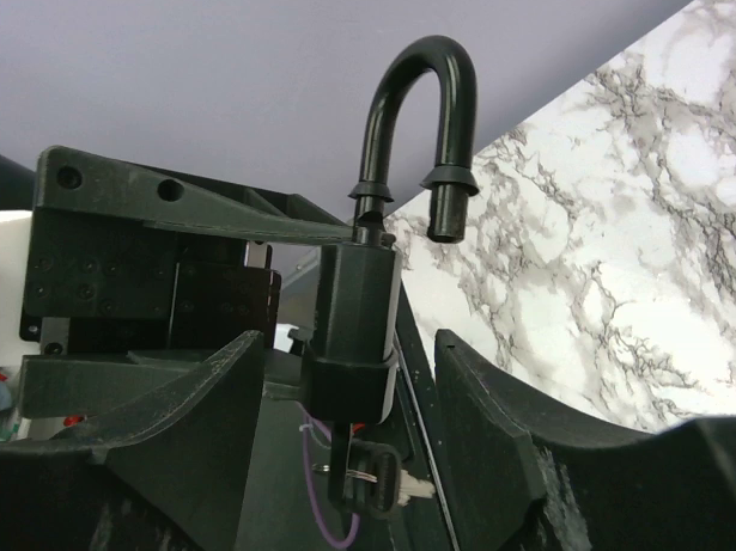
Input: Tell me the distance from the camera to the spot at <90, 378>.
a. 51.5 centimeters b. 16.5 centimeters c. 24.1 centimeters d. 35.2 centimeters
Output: b. 16.5 centimeters
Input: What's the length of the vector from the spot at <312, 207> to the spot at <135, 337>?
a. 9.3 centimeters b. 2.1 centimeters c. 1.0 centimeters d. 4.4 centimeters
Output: a. 9.3 centimeters
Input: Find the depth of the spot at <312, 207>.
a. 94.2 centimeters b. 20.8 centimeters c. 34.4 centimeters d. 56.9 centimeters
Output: b. 20.8 centimeters
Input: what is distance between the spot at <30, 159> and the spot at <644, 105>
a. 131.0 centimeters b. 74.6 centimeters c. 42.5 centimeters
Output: b. 74.6 centimeters
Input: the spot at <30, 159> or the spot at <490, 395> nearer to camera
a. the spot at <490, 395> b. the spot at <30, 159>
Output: a. the spot at <490, 395>
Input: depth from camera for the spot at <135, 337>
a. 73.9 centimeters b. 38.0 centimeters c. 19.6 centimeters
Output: c. 19.6 centimeters
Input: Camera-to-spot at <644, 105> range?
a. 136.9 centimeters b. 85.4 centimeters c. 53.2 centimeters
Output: c. 53.2 centimeters
